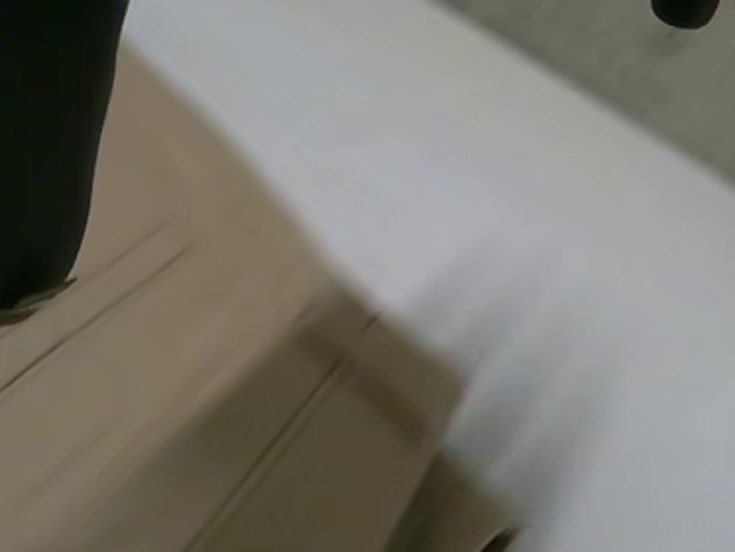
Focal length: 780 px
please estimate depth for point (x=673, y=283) Looks like 0.425m.
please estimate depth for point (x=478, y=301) Looks like 0.352m.
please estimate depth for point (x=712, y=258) Looks like 0.466m.
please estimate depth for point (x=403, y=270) Looks like 0.352m.
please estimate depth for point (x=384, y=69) Looks like 0.504m.
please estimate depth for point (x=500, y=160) Looks like 0.465m.
